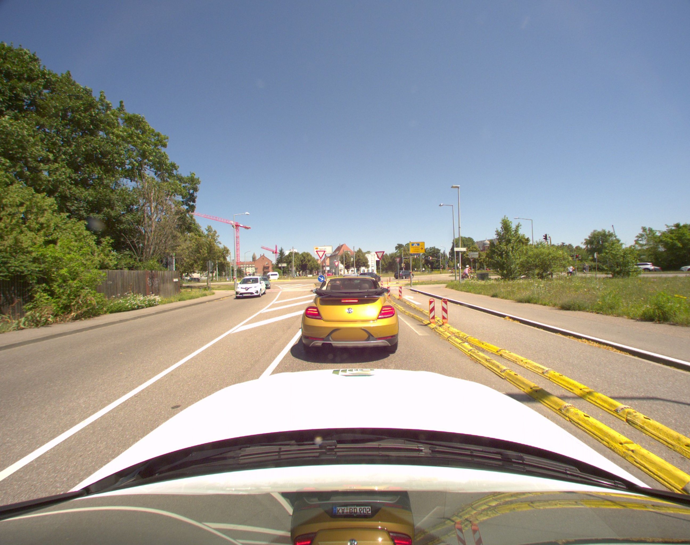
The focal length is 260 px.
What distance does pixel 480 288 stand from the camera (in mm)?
15081

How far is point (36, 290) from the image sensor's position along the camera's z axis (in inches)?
363

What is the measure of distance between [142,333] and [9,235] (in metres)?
8.39

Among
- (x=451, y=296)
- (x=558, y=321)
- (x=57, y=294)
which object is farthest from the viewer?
(x=451, y=296)

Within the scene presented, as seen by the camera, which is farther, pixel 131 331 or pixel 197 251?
pixel 197 251

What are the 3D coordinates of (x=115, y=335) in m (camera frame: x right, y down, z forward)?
(-6.81, 1.85, 7.49)

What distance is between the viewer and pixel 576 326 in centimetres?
628

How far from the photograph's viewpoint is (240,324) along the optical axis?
8.15m

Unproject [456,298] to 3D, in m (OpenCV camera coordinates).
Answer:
(5.44, 1.40, 13.15)

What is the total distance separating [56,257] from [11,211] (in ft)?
11.6

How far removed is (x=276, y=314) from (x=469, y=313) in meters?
7.19

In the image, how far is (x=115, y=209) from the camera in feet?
51.0

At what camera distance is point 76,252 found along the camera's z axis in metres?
10.5

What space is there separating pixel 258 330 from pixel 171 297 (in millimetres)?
13509

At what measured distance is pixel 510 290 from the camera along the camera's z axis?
12.6m

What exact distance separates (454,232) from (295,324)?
1164 inches

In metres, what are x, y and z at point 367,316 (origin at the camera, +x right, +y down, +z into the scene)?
(0.30, 0.77, 4.47)

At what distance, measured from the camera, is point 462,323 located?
7495 mm

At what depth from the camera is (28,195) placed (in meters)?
11.2

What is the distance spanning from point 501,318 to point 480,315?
68 cm

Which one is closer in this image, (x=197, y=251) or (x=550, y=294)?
(x=550, y=294)

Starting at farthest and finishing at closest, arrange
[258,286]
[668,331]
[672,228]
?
[672,228]
[258,286]
[668,331]

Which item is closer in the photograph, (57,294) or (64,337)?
(64,337)
